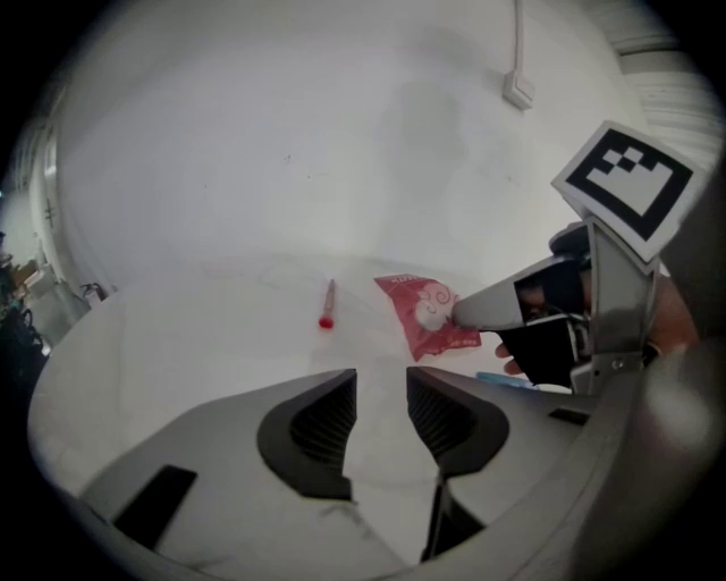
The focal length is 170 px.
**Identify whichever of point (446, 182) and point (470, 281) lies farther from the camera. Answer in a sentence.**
Point (470, 281) is more distant.

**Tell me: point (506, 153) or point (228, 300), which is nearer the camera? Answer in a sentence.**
Point (228, 300) is in front.

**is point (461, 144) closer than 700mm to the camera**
Yes

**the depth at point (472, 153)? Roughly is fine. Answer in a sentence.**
That's 326mm.

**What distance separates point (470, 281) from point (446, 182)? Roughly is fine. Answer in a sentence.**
I'd say 283mm.

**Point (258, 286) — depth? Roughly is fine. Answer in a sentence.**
It's roughly 246mm from the lens.

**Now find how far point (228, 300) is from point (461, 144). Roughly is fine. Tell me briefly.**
Just about 572mm.

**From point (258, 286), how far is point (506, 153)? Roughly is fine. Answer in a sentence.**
It comes to 666mm.

